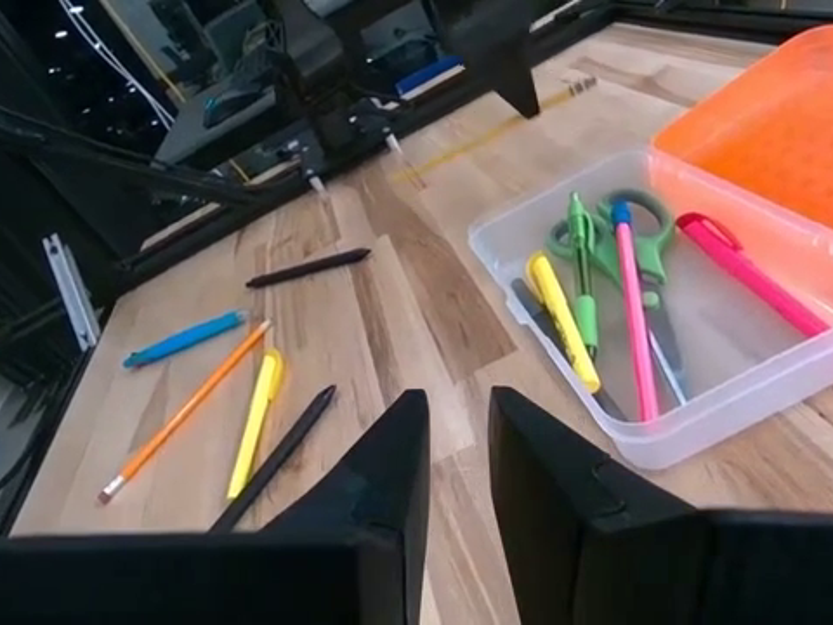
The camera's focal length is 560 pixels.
Would a small pan to the right move the pink pen at pixel (705, 231) closer to the edge of the picture? Format: JSON
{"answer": "no"}
Suppose the pink pen at pixel (705, 231) and the black pen at pixel (349, 257) switched positions. On which side of the pink pen at pixel (705, 231) would the black pen at pixel (349, 257) then be, left or right? Format: JSON
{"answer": "right"}
Is it correct to say that the pink pen at pixel (705, 231) sits nearer to the camera than the black pen at pixel (349, 257)? Format: JSON
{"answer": "yes"}
Stretching a string straight from the camera to each, which of the black pen at pixel (349, 257) or the pink pen at pixel (705, 231) needs less string? Format: JSON
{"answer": "the pink pen"}
